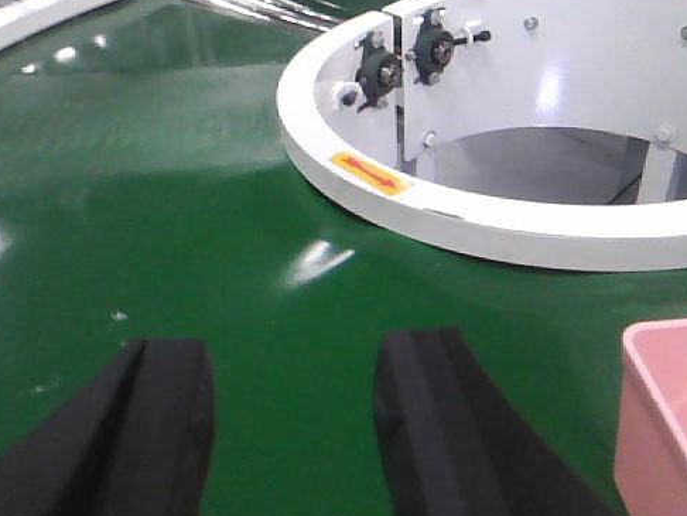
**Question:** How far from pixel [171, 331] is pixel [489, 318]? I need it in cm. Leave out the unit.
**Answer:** 23.1

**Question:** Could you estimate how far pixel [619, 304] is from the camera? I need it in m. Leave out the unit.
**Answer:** 0.508

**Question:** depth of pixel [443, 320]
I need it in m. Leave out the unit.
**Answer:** 0.509

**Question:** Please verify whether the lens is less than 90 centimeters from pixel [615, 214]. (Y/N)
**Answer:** Y

